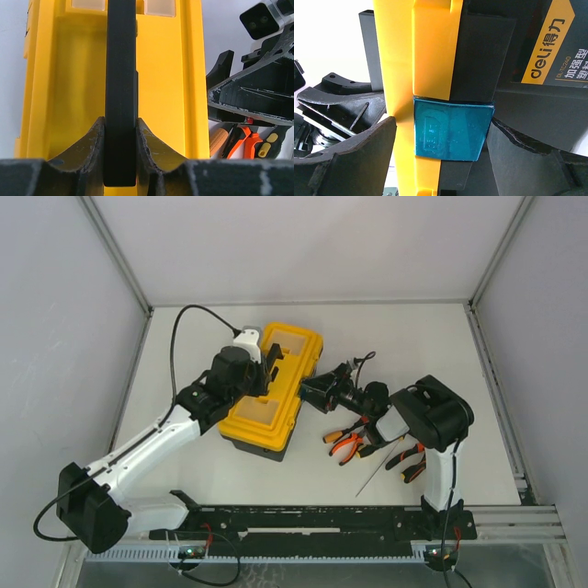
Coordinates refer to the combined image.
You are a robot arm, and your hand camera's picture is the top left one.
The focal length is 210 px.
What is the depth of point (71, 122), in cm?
16.6
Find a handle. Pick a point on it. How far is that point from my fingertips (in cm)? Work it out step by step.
Where the fingertips would meet: at (120, 123), depth ~ 14.9 cm
Handle: at (121, 48), depth ~ 13.1 cm
Forward = object depth - fingertip depth = 13.1 - 14.9 = -1.8 cm
Right of the fingertips ~ 0.1 cm
Down from the fingertips ~ -4.9 cm
Straight-line distance = sqrt(forward**2 + right**2 + down**2) = sqrt((-1.8)**2 + 0.1**2 + (-4.9)**2) = 5.2 cm
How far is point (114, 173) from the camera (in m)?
0.12
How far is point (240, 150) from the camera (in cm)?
36.6
